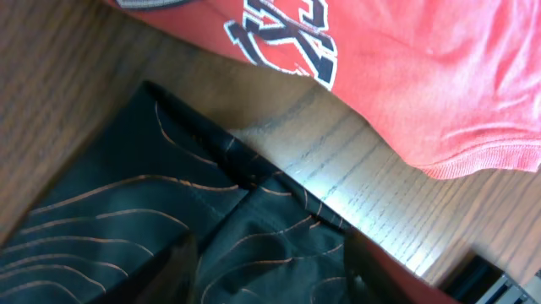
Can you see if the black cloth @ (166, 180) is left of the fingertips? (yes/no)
yes

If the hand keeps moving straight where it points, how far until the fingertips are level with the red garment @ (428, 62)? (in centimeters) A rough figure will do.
Still 8 cm.

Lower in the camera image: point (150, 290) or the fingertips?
In the camera image, point (150, 290) appears lower than the fingertips.

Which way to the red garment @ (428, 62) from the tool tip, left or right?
Right, I think.

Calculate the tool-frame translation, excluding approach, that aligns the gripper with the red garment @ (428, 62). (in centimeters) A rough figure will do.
Move the gripper 8 cm to the right and 5 cm up.

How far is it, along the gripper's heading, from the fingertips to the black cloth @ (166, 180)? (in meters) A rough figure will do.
Approximately 0.05 m.

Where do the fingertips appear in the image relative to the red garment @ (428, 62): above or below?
The fingertips appear below the red garment @ (428, 62) in the image.

